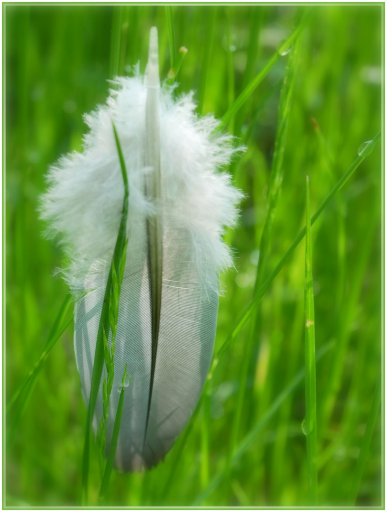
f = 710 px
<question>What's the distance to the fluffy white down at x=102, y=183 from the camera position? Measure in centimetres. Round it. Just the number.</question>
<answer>11</answer>
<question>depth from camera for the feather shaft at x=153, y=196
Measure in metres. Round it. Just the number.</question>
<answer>0.12</answer>
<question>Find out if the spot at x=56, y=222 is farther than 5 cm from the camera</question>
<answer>Yes</answer>
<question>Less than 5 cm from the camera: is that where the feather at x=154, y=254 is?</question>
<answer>No</answer>
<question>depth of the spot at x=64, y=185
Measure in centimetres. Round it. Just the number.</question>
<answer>12</answer>
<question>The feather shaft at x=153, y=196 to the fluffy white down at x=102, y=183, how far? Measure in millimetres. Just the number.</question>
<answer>9</answer>
